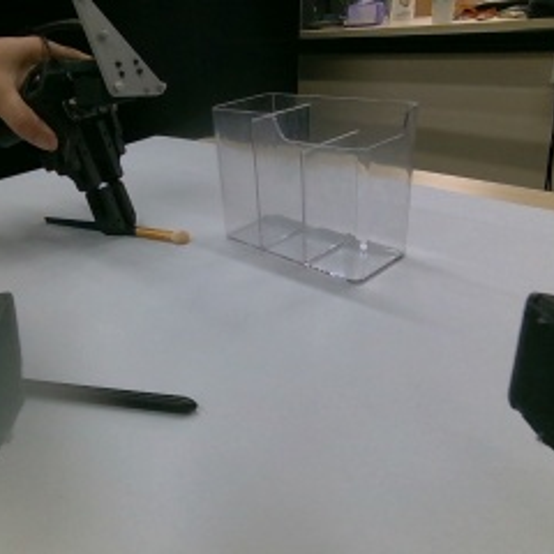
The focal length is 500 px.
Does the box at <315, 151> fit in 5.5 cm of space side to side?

no

